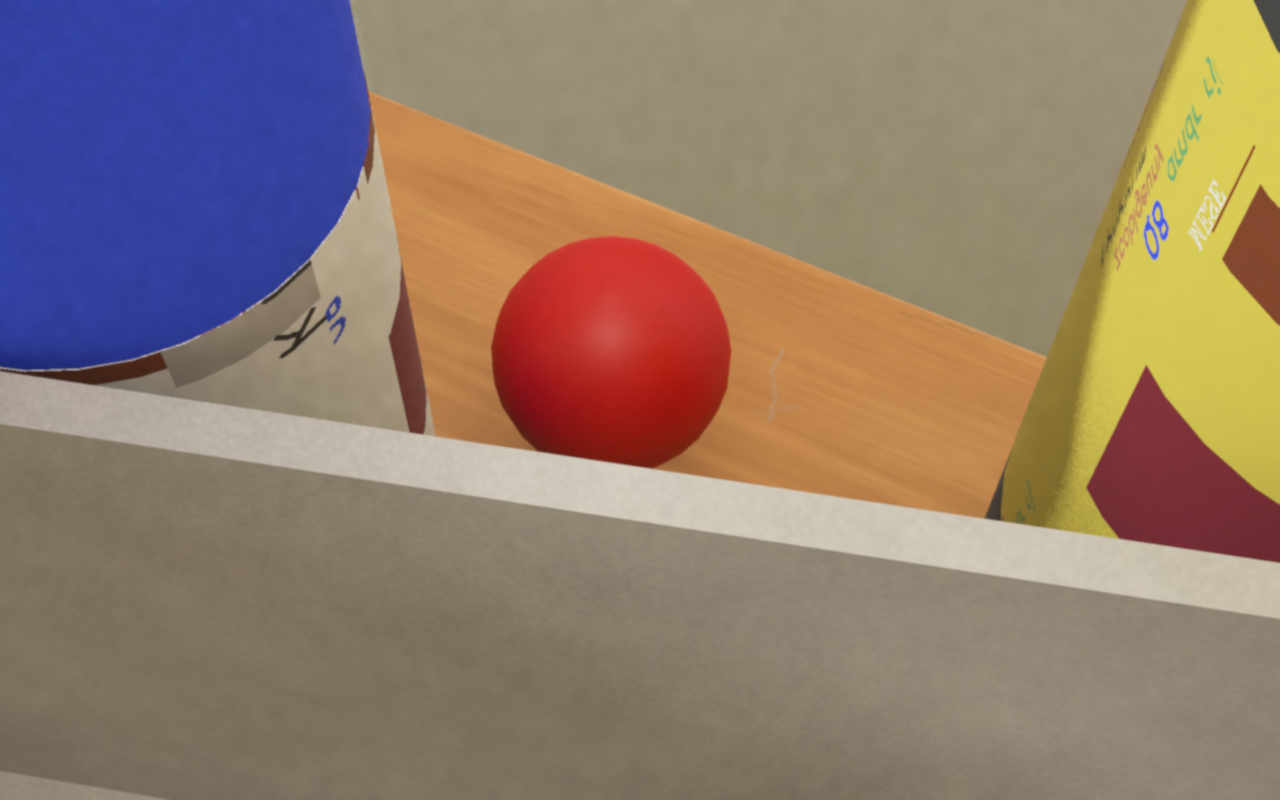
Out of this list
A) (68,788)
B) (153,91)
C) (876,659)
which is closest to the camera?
(153,91)

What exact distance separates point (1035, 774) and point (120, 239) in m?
0.114

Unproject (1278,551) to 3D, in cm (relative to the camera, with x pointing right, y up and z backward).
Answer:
(6.7, -1.6, -17.7)

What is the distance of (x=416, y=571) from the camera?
17.0 centimetres

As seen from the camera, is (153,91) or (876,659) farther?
(876,659)

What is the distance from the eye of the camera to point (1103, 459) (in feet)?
0.646

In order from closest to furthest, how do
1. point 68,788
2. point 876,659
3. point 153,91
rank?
point 153,91 → point 876,659 → point 68,788

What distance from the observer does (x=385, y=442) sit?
156 mm

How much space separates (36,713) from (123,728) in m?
0.012

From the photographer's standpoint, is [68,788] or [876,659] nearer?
[876,659]

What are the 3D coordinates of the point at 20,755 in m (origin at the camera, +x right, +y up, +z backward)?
(-0.092, -0.053, -0.251)

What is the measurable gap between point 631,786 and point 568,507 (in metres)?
0.075

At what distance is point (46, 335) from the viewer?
16.1cm

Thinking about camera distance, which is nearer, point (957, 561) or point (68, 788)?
point (957, 561)

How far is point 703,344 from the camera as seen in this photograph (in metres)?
0.267

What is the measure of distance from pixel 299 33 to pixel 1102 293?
0.093 meters

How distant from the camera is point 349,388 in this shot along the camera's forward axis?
19.6 centimetres

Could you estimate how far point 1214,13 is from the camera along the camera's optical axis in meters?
0.154

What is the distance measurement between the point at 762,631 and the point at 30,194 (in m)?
0.080

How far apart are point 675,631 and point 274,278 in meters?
0.054

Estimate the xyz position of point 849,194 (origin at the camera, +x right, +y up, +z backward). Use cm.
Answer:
(9.1, 8.9, -72.9)

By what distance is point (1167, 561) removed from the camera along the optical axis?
15.1 cm

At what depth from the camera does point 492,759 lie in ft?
0.709
